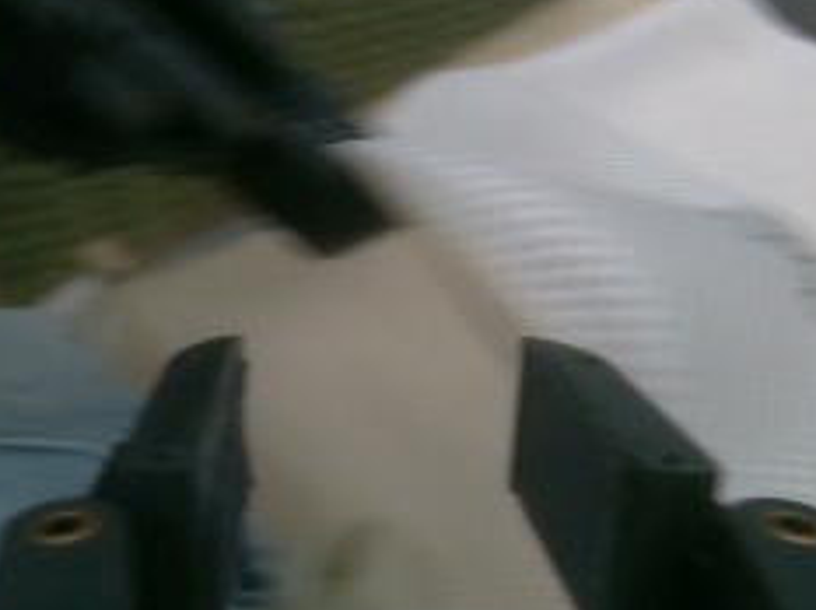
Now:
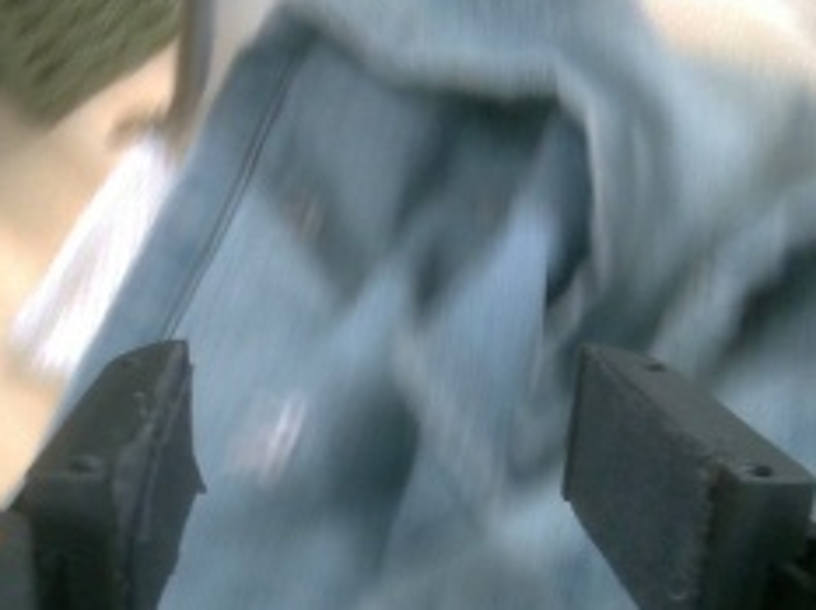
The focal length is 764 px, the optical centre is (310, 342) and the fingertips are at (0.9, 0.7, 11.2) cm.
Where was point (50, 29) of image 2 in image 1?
[26, 233]
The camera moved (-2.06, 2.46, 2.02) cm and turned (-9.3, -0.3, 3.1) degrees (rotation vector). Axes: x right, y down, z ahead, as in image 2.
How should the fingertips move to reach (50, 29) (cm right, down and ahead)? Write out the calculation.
In image 1: (26, 233)
Lens distortion: small
Corrected for the turn = (26, 233) rotated by (9.3, 0.3, -3.1) degrees = (11, 119)
Disparity in y = 119 - 29 = 90 px
Pixels from centre = 119 - 342 = -223 px
Depth = (focal length * move down - pixels from centre * move ahead) / disparity = (764 * 2.46 - (-223) * 2.02) / 90 = (1879.44 - (-450.46)) / 90 = 2329.9 / 90 = 25.9 cm
Right of the camera = (x - centre x) * depth / focal length = (50 - 310) * 25.9 / 764 = -8.8 cm
Down from the camera = (y - centre y) * depth / focal length = (29 - 342) * 25.9 / 764 = -10.6 cm
From the fingertips = (right, down, depth) - fingertips = (-8.8, -10.6, 25.9) - (0.9, 0.7, 11.2) = (-9.7, -11.3, 14.7) cm
Between the fingers? no
